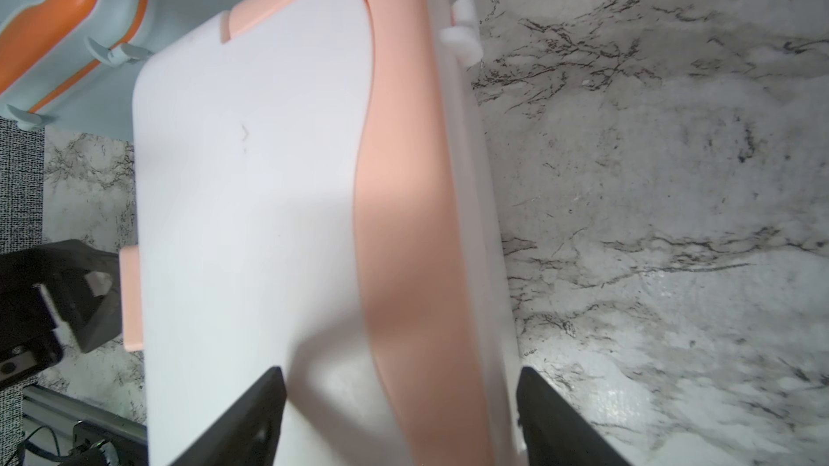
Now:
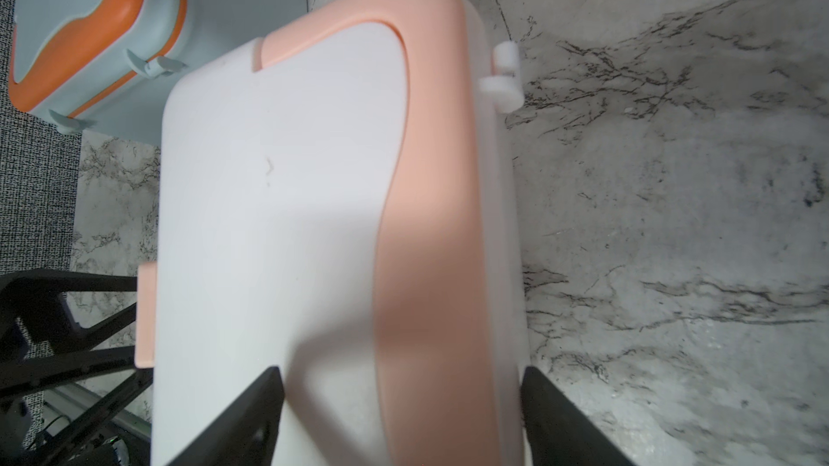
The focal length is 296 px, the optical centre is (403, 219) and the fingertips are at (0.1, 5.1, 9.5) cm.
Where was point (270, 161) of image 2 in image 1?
[245, 130]
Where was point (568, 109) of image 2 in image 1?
[531, 84]
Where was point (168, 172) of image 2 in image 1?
[143, 157]
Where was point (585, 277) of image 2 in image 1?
[552, 241]
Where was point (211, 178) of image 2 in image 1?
[184, 158]
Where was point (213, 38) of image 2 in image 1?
[178, 21]
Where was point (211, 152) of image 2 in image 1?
[183, 132]
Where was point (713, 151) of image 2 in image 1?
[660, 116]
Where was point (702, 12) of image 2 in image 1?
out of view
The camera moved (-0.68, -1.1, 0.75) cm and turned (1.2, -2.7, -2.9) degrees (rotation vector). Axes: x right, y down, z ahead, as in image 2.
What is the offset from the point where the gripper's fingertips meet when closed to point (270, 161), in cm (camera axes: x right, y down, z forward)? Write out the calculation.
In image 1: (245, 130)
Lens distortion: small, but non-square pixels can throw off triangulation
Depth ~ 10.6 cm
Right of the camera ~ -4.8 cm
Down from the camera ~ -1.9 cm
From the fingertips = (right, down, depth) - fingertips = (-4.8, -1.9, 10.6) - (0.1, 5.1, 9.5) = (-4.9, -7.0, 1.1) cm
Between the fingers? no
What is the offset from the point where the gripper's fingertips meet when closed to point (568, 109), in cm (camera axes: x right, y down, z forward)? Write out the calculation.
In image 1: (531, 84)
Lens distortion: small
With the camera's turn undone = (531, 84) rotated by (-1.2, 2.7, 2.9) degrees = (553, 96)
Parallax in x = 553 - 568 = -15 px
Pixels from centre = 553 - 403 = 150 px
Depth = (focal length * move right - pixels from centre * move ahead) / parallax = (296 * (-0.68) - 150 * 0.75) / (-15) = (-201.28 - 112.5) / (-15) = -313.78 / (-15) = 20.9 cm
Right of the camera ~ 11.7 cm
Down from the camera ~ -7.3 cm
From the fingertips = (right, down, depth) - fingertips = (11.7, -7.3, 20.9) - (0.1, 5.1, 9.5) = (11.6, -12.4, 11.4) cm
Between the fingers? no
